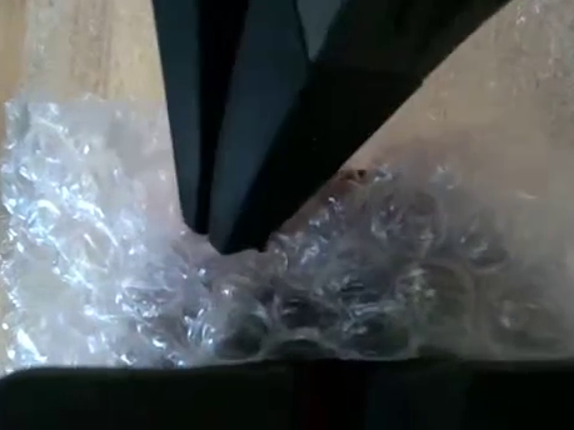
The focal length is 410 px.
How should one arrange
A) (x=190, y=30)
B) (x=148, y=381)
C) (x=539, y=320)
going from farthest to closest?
(x=539, y=320) > (x=190, y=30) > (x=148, y=381)

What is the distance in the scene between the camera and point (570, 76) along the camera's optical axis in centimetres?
15.7

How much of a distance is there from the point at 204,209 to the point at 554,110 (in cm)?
14.7

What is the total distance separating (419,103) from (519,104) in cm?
3.7

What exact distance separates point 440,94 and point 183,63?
132 millimetres

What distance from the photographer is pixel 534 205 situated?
0.159 m

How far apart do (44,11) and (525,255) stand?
25.1cm

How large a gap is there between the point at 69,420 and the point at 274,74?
0.043 meters

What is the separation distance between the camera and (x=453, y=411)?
0.127 feet

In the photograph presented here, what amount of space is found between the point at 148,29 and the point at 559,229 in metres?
0.196

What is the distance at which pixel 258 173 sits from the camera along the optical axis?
60 mm

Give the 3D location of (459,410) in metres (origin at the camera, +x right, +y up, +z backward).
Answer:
(0.016, -0.018, -0.038)

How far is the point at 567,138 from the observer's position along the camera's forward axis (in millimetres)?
157

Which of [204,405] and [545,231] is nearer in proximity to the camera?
[204,405]

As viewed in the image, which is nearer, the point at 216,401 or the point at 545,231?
the point at 216,401

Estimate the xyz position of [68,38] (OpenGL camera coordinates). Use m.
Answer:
(-0.111, 0.090, -0.199)

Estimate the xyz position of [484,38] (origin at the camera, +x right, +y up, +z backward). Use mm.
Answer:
(77, 69, -162)

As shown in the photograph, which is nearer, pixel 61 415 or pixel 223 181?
pixel 61 415

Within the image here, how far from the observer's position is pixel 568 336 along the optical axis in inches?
6.10

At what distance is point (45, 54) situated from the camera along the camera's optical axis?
0.202 m

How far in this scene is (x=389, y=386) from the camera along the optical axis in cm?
5.3

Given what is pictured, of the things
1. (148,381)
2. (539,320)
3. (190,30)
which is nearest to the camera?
(148,381)

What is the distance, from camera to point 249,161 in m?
0.061
